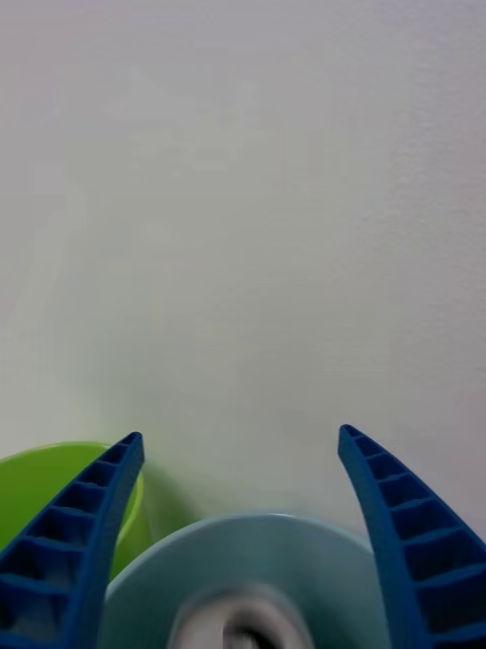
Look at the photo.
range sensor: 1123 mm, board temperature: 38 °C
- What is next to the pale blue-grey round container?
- A bright green container is next to it, on its left.
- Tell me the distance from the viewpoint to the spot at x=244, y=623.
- 24.0 centimetres
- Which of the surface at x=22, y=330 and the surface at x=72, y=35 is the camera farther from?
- the surface at x=22, y=330
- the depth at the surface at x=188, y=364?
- 26.7 centimetres
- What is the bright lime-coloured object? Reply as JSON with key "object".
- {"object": "round green container"}
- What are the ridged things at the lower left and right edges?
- the blue gripper fingers
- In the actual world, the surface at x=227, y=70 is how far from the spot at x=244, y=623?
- 30.8 centimetres
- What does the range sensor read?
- 1123 mm
